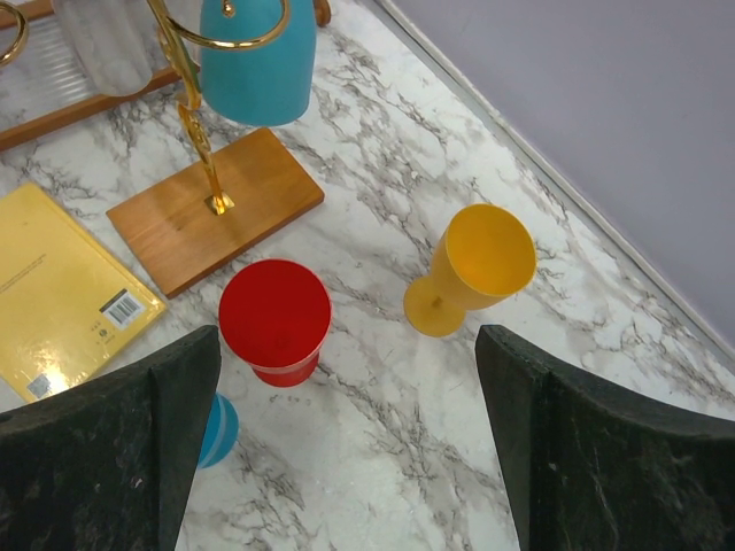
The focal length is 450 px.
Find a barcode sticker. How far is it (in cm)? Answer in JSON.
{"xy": [123, 309], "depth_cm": 46.1}
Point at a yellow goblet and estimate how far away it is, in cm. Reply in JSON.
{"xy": [484, 263], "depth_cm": 43.3}
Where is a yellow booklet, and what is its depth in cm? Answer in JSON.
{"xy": [72, 307], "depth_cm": 45.3}
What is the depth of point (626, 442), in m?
0.07
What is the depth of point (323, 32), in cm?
65.6
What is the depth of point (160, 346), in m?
0.47
